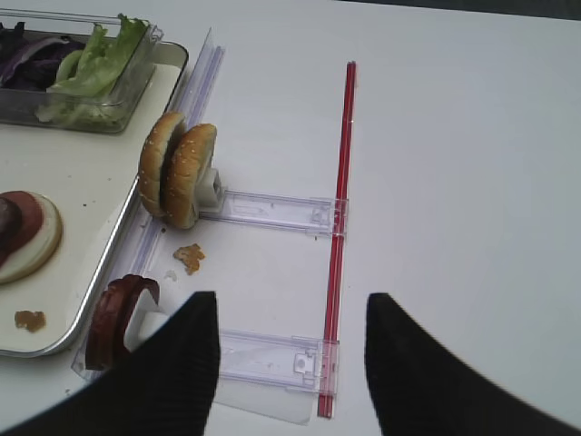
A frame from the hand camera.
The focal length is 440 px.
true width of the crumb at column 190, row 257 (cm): 2
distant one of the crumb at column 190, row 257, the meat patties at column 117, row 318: crumb
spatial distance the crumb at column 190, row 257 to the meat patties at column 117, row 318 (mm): 99
